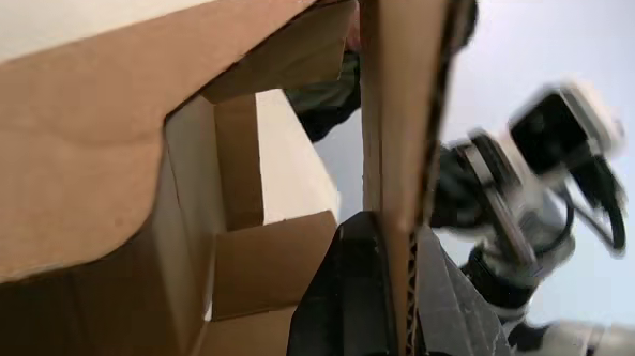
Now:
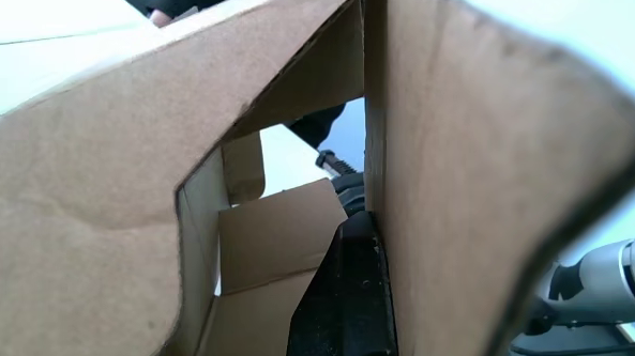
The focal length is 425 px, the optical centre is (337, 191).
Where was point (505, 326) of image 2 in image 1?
on the gripper
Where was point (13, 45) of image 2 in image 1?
out of view
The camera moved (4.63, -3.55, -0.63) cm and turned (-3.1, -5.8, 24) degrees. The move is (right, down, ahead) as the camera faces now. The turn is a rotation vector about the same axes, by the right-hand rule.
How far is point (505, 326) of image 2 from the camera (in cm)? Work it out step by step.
Match in image 1: it moves with the camera, so can't triangulate
Depth ≈ 3.9 cm
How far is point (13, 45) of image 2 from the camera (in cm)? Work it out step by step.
Match in image 1: out of view, so can't triangulate
Depth ≈ 37.5 cm
